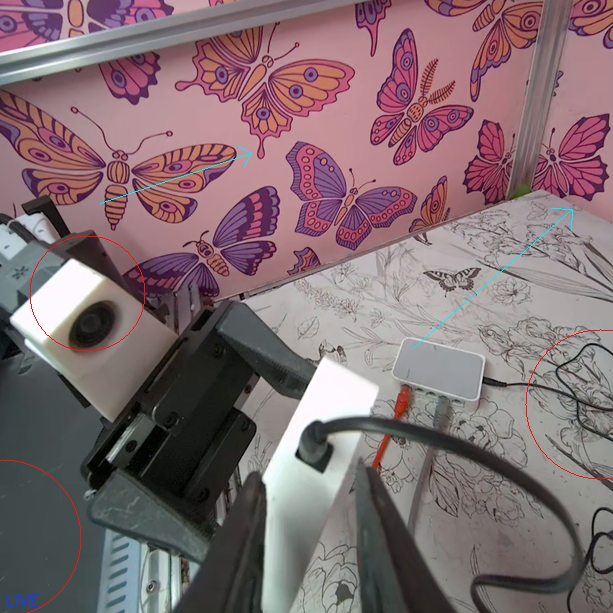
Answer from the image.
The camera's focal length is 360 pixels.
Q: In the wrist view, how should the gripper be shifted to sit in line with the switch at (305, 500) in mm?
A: 0 millimetres to the right, 16 millimetres down
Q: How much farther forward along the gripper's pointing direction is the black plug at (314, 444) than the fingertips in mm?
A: about 16 millimetres
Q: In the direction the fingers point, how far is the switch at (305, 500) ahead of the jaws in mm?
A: about 8 millimetres
